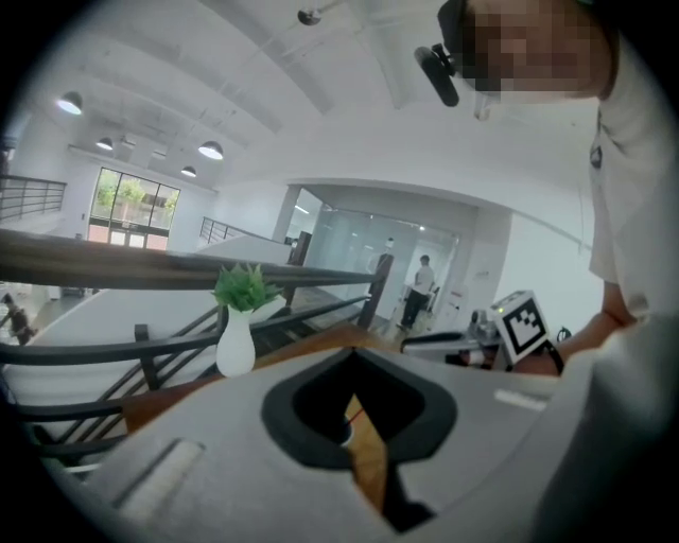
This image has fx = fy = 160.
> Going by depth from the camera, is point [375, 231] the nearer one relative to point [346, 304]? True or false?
False
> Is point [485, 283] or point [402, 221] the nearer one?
Point [485, 283]
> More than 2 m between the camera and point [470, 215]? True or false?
True
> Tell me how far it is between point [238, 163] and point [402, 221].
5.18 m
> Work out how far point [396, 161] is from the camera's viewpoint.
1.80 m
